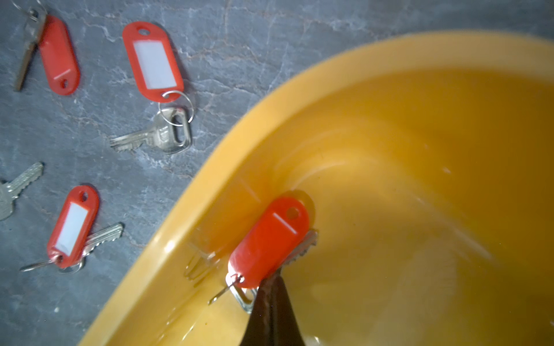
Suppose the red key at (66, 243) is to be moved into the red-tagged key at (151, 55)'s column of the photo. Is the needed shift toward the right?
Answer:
yes
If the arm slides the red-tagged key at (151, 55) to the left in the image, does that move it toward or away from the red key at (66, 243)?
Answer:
toward
